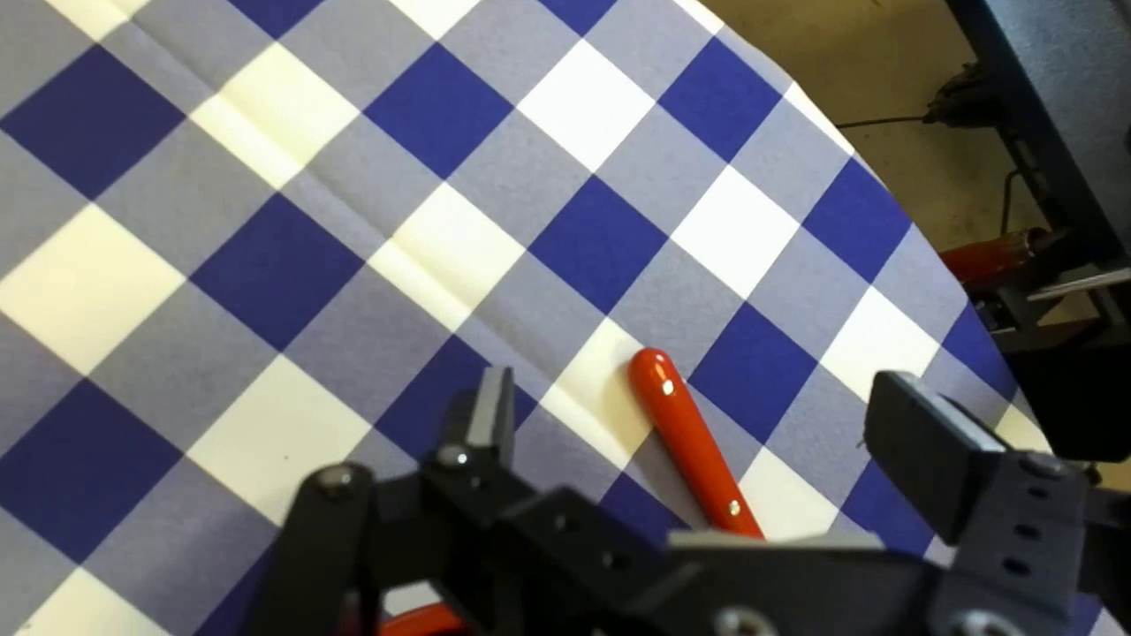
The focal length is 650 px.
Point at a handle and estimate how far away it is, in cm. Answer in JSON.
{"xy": [654, 376], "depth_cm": 24.3}
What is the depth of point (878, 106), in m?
1.248
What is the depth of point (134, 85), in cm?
23.5
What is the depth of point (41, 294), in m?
0.216
